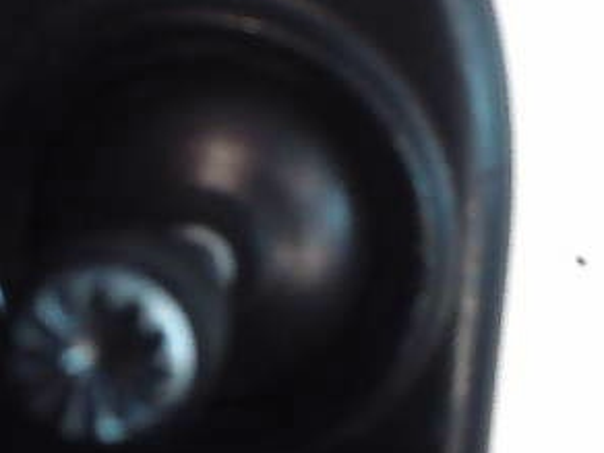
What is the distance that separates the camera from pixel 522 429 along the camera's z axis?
0.352 feet

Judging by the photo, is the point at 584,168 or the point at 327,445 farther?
the point at 584,168

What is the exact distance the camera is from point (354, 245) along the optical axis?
2.61 inches

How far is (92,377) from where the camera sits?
62mm

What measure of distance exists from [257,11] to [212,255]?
17mm

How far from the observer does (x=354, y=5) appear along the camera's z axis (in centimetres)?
6.4

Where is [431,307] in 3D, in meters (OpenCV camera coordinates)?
(0.009, 0.006, 0.067)

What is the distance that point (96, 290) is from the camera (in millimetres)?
61

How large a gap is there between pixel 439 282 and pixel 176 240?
0.02m

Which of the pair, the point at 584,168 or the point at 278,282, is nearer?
the point at 278,282

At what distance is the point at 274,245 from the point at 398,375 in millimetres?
13

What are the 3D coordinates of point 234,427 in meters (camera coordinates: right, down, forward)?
(-0.005, 0.015, 0.069)

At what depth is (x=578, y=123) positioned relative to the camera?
96 millimetres

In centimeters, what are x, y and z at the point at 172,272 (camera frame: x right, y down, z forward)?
(-0.8, 0.3, 6.2)

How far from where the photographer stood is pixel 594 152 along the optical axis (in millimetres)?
97

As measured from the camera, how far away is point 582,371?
4.10 inches

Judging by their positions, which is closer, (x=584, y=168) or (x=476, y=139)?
(x=476, y=139)

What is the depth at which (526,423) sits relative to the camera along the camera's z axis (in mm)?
107
